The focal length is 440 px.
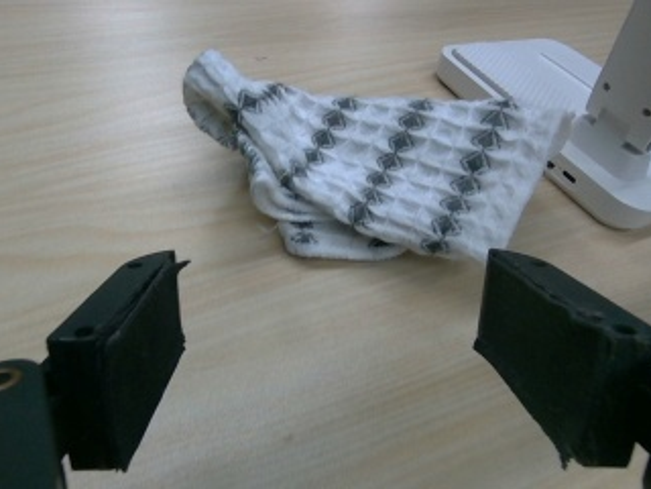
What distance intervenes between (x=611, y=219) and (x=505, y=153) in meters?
0.088

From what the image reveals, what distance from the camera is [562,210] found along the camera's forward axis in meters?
0.243

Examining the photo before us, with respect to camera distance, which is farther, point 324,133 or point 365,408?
point 324,133

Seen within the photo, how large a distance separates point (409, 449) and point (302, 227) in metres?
0.096

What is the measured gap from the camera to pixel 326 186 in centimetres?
19.0

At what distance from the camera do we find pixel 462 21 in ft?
1.291

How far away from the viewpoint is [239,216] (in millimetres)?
207

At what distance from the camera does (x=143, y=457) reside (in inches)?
5.34

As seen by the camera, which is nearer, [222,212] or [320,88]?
[222,212]

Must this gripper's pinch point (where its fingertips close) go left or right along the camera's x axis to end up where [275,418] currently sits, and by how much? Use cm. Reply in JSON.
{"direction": "left", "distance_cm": 1.9}

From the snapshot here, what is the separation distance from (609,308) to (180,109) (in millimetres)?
241

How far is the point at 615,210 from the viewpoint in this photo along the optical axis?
0.748 ft

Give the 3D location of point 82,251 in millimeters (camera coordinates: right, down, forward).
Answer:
(-104, 3, 181)

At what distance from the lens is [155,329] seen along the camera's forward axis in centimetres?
8.3

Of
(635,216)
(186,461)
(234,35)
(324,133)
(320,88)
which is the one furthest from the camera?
(234,35)

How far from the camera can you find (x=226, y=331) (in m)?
0.168

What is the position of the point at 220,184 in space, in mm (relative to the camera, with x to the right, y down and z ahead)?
(-53, -30, 219)

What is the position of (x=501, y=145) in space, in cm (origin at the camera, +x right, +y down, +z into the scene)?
(7.2, -4.1, 18.6)

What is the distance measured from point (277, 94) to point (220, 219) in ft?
0.203

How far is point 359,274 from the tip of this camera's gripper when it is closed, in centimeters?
8.3

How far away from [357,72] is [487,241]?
18.2 centimetres

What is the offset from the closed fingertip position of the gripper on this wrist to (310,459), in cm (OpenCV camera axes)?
(-0.7, 6.2, 3.0)

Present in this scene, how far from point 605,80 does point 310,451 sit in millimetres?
221

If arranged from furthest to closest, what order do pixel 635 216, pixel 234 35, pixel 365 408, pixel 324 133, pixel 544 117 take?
pixel 234 35
pixel 635 216
pixel 324 133
pixel 544 117
pixel 365 408

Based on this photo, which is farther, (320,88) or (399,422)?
(320,88)

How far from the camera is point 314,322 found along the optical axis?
0.176 m

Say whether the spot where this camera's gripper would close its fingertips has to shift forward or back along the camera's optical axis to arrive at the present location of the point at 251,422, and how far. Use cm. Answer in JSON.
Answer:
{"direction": "forward", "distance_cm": 3.4}
